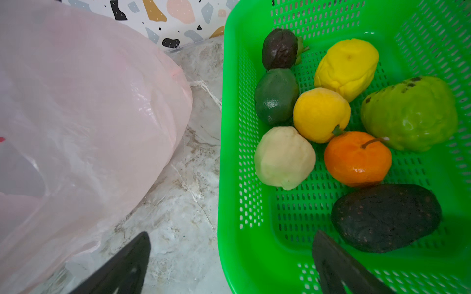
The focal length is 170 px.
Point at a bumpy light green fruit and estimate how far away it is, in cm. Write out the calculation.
Location: (408, 112)
Edges: (398, 84), (424, 151)
Size in pixels = √((424 - 398)² + (151 - 84)²) = 72 px
Actual size ≈ 6.8 cm
Distance = focal length · actual size / size in pixels = 170 · 6.8 / 72 = 16.1 cm
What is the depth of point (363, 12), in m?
0.25
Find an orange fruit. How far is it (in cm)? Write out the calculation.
Location: (357, 156)
Edges: (345, 184), (368, 134)
Size in pixels = √((368 - 345)² + (184 - 134)²) = 55 px
Actual size ≈ 5.8 cm
Distance = focal length · actual size / size in pixels = 170 · 5.8 / 55 = 17.9 cm
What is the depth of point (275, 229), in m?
0.21
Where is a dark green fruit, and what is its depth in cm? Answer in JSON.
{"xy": [385, 215], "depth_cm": 14.5}
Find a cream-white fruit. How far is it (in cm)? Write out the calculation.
Location: (285, 153)
Edges: (260, 180), (303, 137)
Size in pixels = √((303 - 260)² + (180 - 137)²) = 61 px
Actual size ≈ 6.7 cm
Distance = focal length · actual size / size in pixels = 170 · 6.7 / 61 = 18.7 cm
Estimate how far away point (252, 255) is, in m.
0.15
